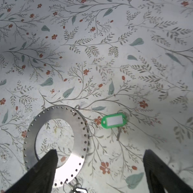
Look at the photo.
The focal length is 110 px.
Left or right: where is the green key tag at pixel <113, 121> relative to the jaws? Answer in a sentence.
Aligning the TCP with the green key tag at pixel <113, 121> requires a shift to the right.
